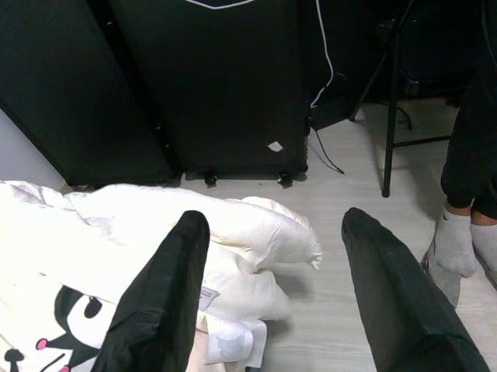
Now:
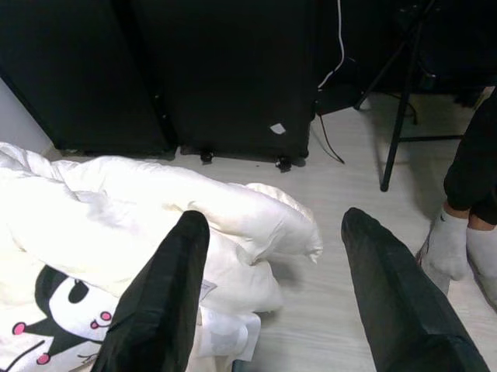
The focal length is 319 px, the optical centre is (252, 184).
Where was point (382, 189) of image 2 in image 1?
[384, 195]
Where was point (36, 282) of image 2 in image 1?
[55, 302]
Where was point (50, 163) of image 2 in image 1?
[63, 195]
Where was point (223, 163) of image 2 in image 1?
[227, 185]
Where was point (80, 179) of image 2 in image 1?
[90, 207]
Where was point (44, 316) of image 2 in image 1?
[63, 331]
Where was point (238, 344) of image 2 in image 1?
[244, 349]
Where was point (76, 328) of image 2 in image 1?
[93, 341]
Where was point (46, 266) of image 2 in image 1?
[63, 286]
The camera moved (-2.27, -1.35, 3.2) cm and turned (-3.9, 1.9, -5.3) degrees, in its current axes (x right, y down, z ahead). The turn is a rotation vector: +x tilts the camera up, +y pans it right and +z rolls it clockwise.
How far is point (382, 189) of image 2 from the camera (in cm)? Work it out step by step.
Match in image 1: (384, 195)
Lens distortion: small
Without the rotation = (384, 195) rotated by (3.9, -1.9, 5.3) degrees = (371, 185)
Shift in x = 371 - 382 = -11 px
Pixels from centre = 371 - 252 = 119 px
Depth = (focal length · move right - pixels from centre · move ahead) / shift = (319 · (-2.27) - 119 · 3.2) / (-11) = (-724.13 - 380.8) / (-11) = -1104.93 / (-11) = 100.4 cm
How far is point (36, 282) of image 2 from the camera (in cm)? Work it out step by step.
Match in image 1: (55, 302)
Lens distortion: small
Without the rotation = (55, 302) rotated by (3.9, -1.9, 5.3) degrees = (35, 261)
Shift in y = 261 - 282 = -21 px
Pixels from centre = 261 - 184 = 77 px
Depth = (focal length · move down - pixels from centre · move ahead) / shift = (319 · (-1.35) - 77 · 3.2) / (-21) = (-430.65 - 246.4) / (-21) = -677.05 / (-21) = 32.2 cm
